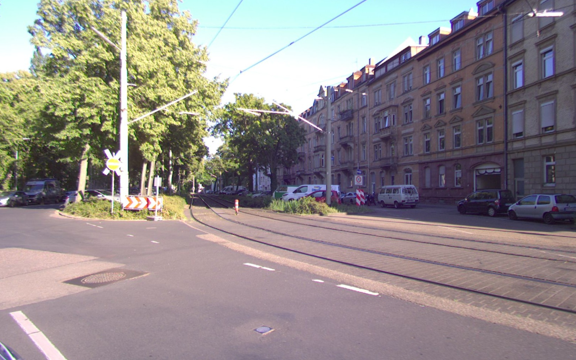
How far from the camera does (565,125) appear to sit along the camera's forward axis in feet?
73.8

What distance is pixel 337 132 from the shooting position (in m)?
61.6

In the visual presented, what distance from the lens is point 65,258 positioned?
28.1 feet

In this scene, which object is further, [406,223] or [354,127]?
[354,127]

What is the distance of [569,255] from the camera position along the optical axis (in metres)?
8.58

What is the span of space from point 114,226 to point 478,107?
28579mm

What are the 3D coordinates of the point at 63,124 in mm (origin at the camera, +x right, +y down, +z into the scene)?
(-12705, -3065, 21665)

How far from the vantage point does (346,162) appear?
57.2m

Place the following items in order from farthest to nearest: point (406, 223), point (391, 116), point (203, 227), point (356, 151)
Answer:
point (356, 151) → point (391, 116) → point (406, 223) → point (203, 227)

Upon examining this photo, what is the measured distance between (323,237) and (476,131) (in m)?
24.7

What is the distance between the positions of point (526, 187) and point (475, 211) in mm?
6728

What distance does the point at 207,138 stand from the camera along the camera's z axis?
130 ft

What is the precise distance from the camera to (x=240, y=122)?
4432 cm

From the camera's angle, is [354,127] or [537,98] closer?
[537,98]

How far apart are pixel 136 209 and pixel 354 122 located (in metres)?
41.1

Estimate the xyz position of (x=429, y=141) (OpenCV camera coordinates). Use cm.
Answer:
(1458, -390, 3727)

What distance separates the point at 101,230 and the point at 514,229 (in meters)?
17.1

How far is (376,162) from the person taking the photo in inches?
1886

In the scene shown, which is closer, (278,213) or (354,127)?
(278,213)

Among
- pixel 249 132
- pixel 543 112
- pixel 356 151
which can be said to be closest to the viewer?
pixel 543 112

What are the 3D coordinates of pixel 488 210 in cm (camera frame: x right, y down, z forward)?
(1188, 172, 2119)

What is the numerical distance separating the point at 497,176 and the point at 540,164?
4.70 meters

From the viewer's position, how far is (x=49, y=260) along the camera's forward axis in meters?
8.34
